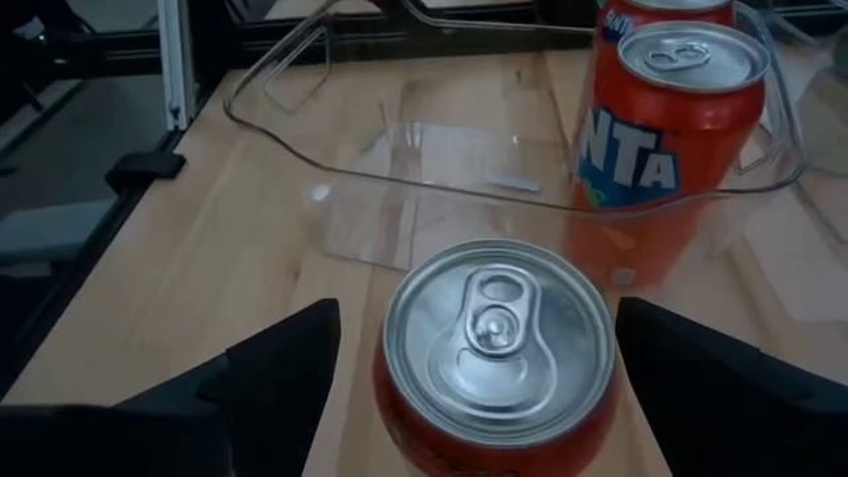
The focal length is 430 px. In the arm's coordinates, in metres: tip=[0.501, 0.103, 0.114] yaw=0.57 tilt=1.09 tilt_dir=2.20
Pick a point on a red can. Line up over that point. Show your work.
Red can: pixel (496, 353)
Where the gripper would land: (470, 316)
Gap right in the image ≈ 0.005 m
Gap up in the image ≈ -0.012 m
Image right, in the arm's axes = (cos(yaw), sin(yaw)) = (cos(0.57), sin(0.57)) = (0.842, 0.540)
Image up, in the arm's axes = (-sin(yaw), cos(yaw)) = (-0.540, 0.842)
Move = gap right × image right + gap up × image up = 0.005 × (0.842, 0.540) + (-0.012) × (-0.540, 0.842) = (0.011, -0.007) m
New position = tip + move = (0.501, 0.103) + (0.011, -0.007) = (0.512, 0.096) m
Distance to move = √(0.011² + (-0.007)²) = 0.013 m
Lined up to begin with (within 0.02 m)? 0.013 < 0.02, so yes
